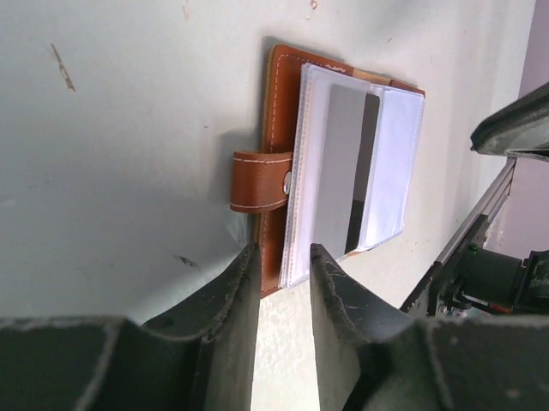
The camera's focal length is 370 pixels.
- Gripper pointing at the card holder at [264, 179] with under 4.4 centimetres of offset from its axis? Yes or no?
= yes
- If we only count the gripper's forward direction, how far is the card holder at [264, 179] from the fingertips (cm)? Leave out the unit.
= 1.2
